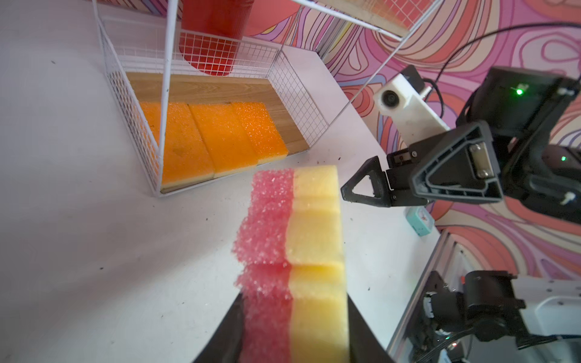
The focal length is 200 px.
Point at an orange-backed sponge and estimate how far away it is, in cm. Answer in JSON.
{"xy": [227, 141], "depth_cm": 31.3}
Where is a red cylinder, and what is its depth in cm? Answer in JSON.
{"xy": [218, 18], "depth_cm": 33.3}
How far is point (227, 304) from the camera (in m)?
0.24
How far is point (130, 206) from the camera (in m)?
0.24
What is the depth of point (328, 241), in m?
0.07
